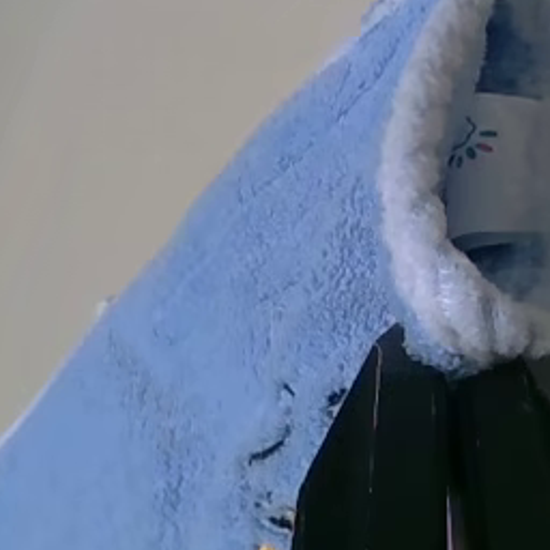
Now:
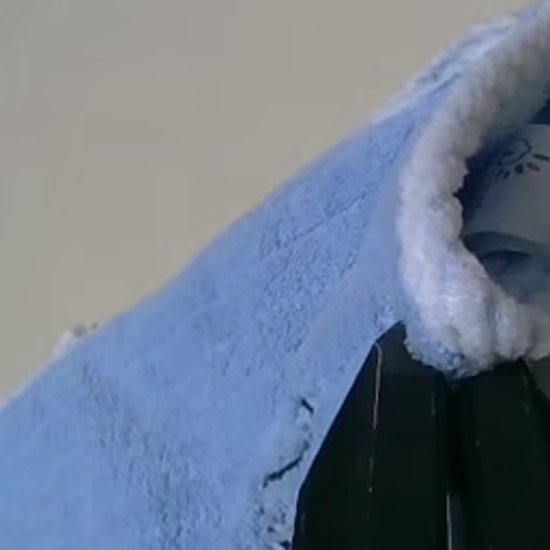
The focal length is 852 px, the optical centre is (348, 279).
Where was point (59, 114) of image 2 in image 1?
[145, 12]
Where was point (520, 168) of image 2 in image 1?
moved
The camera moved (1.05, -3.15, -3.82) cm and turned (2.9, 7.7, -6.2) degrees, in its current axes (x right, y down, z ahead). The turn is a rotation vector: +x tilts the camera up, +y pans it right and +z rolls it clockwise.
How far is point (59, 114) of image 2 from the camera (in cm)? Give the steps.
Same point in image 1: (145, 12)
Lens distortion: small
With the camera's turn undone = (145, 12) rotated by (-2.9, -7.7, 6.2) degrees = (53, 22)
Disparity in y = 22 − 114 = -92 px
Pixels from centre = 22 − 279 = -257 px
Depth = (focal length × move down − pixels from centre × move ahead) ÷ disparity = (852 × (-3.15) − (-257) × (-3.82)) ÷ (-92) = (-2683.8 − 981.74) ÷ (-92) = -3665.54 ÷ (-92) = 39.8 cm
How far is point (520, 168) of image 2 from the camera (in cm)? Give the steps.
Same point in image 1: it moved, so can't triangulate
Estimated depth ≈ 13.1 cm
